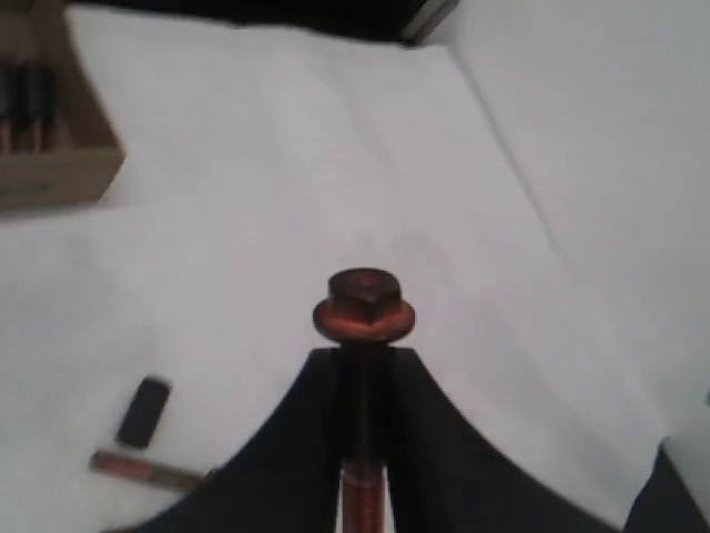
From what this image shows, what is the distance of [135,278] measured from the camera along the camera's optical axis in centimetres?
34.3

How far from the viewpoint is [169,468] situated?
0.305m

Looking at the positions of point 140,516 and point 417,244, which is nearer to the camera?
point 140,516

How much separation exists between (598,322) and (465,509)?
0.685 meters

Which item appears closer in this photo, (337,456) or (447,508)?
(447,508)

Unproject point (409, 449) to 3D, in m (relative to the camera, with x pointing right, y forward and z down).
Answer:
(0.008, 0.080, 0.030)

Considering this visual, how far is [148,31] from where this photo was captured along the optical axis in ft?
1.417

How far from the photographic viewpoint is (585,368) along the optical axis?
61.9cm

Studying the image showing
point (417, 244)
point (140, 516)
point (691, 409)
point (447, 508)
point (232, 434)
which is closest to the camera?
point (447, 508)

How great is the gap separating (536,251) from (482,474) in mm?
630

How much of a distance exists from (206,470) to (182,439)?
0.91 inches

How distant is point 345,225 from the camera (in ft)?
1.574

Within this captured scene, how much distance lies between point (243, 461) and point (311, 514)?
1.6 centimetres

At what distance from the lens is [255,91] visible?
1.572 feet

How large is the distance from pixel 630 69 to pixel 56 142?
1.854 ft

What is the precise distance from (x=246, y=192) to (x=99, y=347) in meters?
0.162

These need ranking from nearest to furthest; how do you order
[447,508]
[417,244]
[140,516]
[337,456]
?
1. [447,508]
2. [337,456]
3. [140,516]
4. [417,244]

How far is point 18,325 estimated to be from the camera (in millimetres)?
293

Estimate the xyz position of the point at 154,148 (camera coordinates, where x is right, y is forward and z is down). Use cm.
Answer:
(-14.3, 39.1, -6.7)

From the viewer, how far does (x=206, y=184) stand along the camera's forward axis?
0.406 meters

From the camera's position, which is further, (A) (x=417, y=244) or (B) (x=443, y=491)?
(A) (x=417, y=244)

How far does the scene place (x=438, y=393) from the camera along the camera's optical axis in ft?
0.311

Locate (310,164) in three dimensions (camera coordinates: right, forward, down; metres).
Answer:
(-0.041, 0.484, -0.069)
